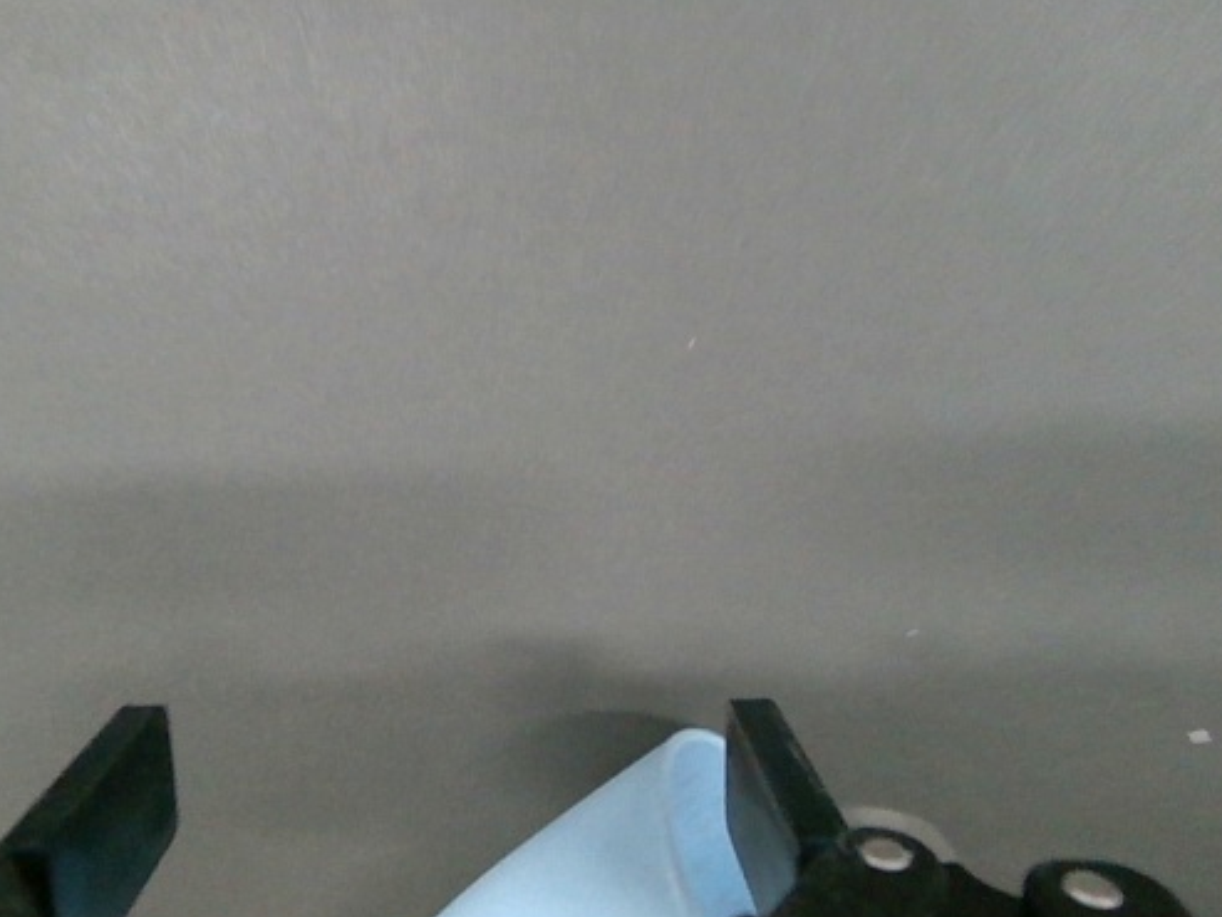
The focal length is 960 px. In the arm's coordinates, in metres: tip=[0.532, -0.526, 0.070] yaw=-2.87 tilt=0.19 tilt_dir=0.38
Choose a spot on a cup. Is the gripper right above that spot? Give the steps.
Cup: pixel (581, 900)
Spot straight below the gripper: (532, 616)
Error right in the picture ~ 0.019 m
Error up in the picture ~ -0.035 m
Picture right, in the arm's axes = (cos(yaw), sin(yaw)) = (cos(-2.87), sin(-2.87)) = (-0.963, -0.268)
Picture up, in the arm's axes = (-sin(yaw), cos(yaw)) = (0.268, -0.963)
Move = error right * picture right + error up * picture up = 0.019 * (-0.963, -0.268) + (-0.035) * (0.268, -0.963) = (-0.028, 0.029) m
Target = tip + move = (0.532, -0.526) + (-0.028, 0.029) = (0.504, -0.497) m
Length of the move = sqrt((-0.028)**2 + 0.029**2) = 0.040 m
Lined up (within 0.02 m)? 0.040 >= 0.02, so no
